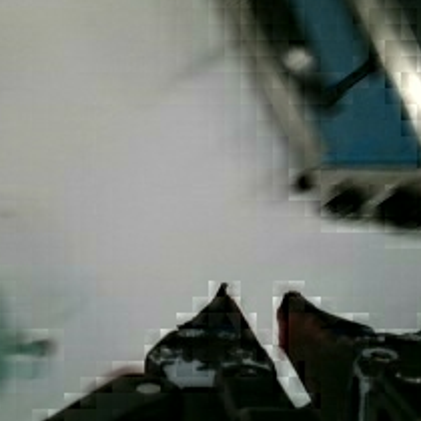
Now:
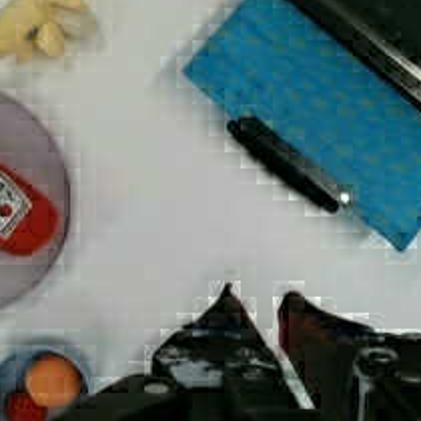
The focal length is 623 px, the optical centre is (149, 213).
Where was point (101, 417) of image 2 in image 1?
on the gripper
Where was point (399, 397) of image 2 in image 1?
on the gripper
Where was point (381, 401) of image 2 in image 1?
on the gripper
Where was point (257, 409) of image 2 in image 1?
on the gripper
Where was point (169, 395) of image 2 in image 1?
on the gripper
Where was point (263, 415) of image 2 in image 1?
on the gripper
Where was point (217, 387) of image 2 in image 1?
on the gripper
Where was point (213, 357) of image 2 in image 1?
on the gripper
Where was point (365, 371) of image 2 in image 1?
on the gripper
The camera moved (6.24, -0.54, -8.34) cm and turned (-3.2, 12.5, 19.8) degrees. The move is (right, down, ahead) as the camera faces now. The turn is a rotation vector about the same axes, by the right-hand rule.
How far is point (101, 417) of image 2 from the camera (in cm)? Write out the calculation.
Match in image 1: it moves with the camera, so can't triangulate
Depth by eye ≈ 9.9 cm
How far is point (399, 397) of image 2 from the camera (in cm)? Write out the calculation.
Match in image 1: it moves with the camera, so can't triangulate
Depth by eye ≈ 10.9 cm
